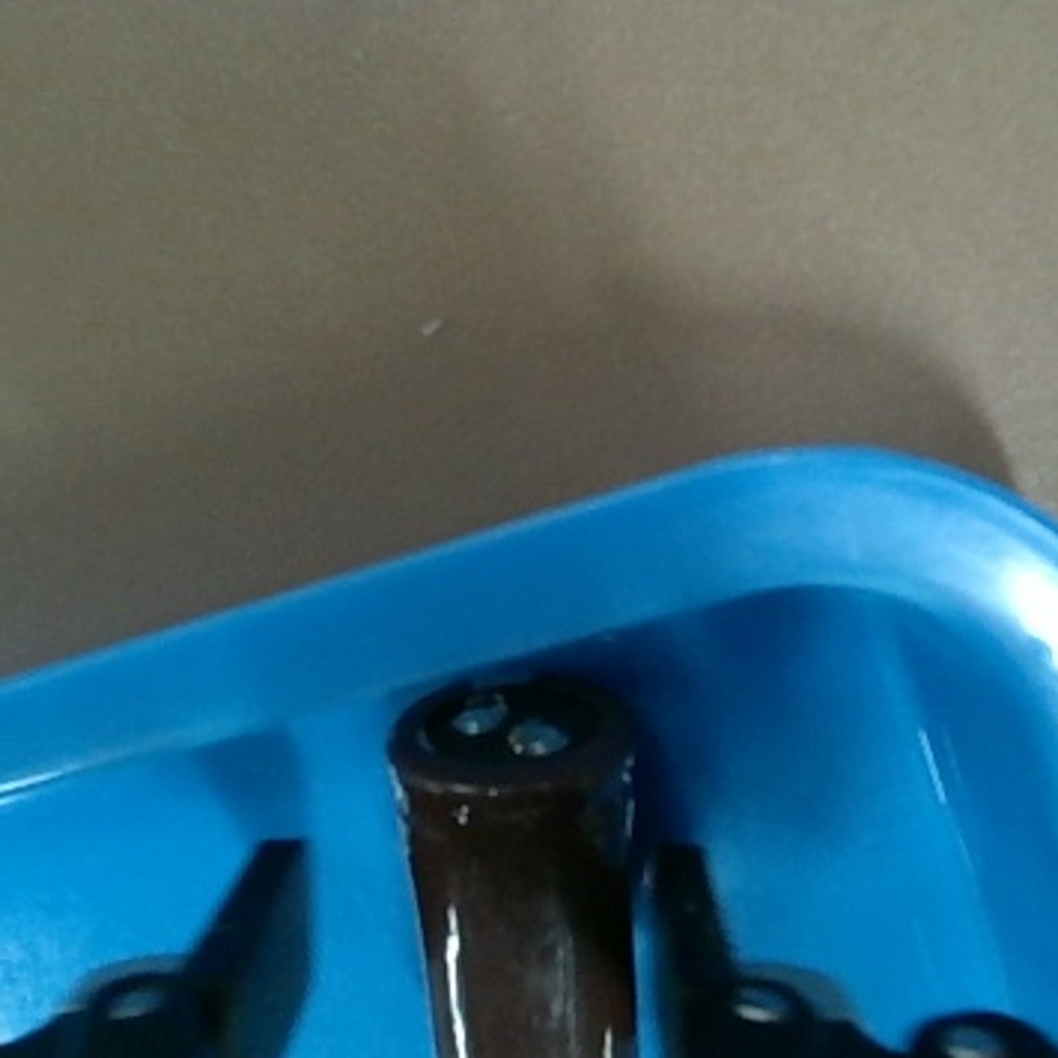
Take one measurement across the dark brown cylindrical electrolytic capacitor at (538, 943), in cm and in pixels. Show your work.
Actual span ≈ 2.4 cm
Edge pixels: (423, 945), (629, 943)
Apparent span = sqrt((629 - 423)^2 + (945 - 943)^2) = 206 px
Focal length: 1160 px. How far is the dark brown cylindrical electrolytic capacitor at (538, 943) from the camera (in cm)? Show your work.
Distance = focal length * actual span / apparent span = 1160 * 2.4 / 206 = 13.5 cm
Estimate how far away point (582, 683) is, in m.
0.146
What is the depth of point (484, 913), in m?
0.132
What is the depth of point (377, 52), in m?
0.134
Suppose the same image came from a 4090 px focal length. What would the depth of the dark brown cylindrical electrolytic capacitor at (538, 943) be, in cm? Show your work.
Distance = focal length * actual span / apparent span = 4090 * 2.4 / 206 = 47.7 cm
